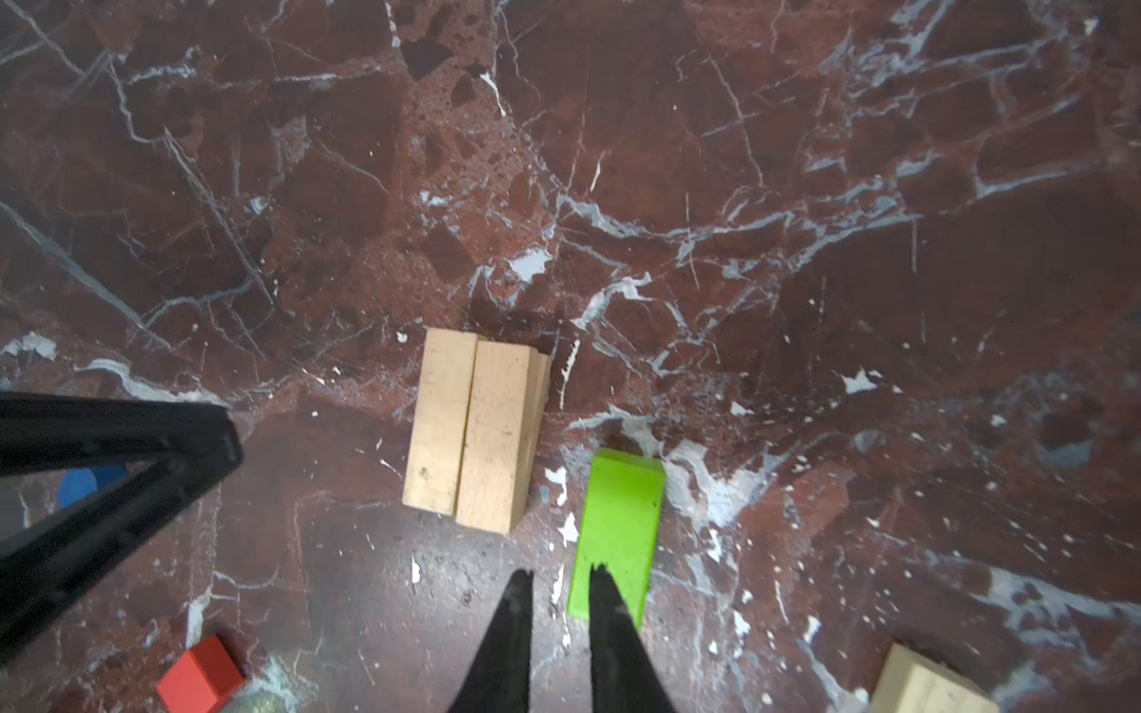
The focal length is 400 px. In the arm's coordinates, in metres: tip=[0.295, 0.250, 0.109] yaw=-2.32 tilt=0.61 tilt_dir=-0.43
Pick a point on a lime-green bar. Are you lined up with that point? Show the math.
Lime-green bar: pixel (617, 530)
Going straight down, the gripper lands at: (588, 510)
Gap right in the image: about 0.011 m
Gap up in the image: about -0.007 m
Image right, in the arm's axes = (cos(yaw), sin(yaw)) = (cos(-2.32), sin(-2.32)) = (-0.681, -0.732)
Image up, in the arm's axes = (-sin(yaw), cos(yaw)) = (0.732, -0.681)
Move = gap right * image right + gap up * image up = 0.011 * (-0.681, -0.732) + (-0.007) * (0.732, -0.681) = (-0.013, -0.003) m
New position = tip + move = (0.295, 0.250) + (-0.013, -0.003) = (0.282, 0.247) m
Length of the move = sqrt((-0.013)^2 + (-0.003)^2) = 0.013 m
Lined up (within 0.02 m)? 0.013 < 0.02, so yes
